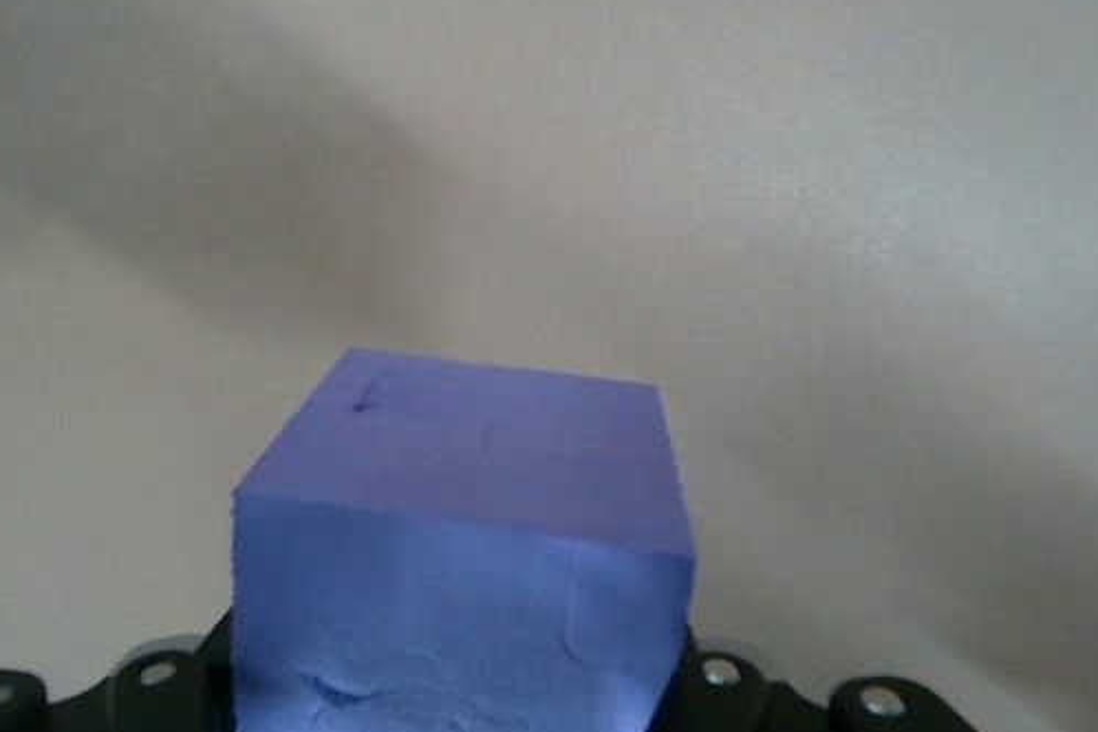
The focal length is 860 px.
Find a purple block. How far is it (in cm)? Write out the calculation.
Position in the image: (464, 541)
Endpoints: (237, 583), (691, 583)
Size in the image = 691 - 237 = 454 px
True size ~ 5.8 cm
Distance from the camera = focal length * true size / size in the image = 860 * 5.8 / 454 = 11.0 cm
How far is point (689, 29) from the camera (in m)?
0.245
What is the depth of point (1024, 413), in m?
0.287
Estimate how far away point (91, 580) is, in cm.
30.3
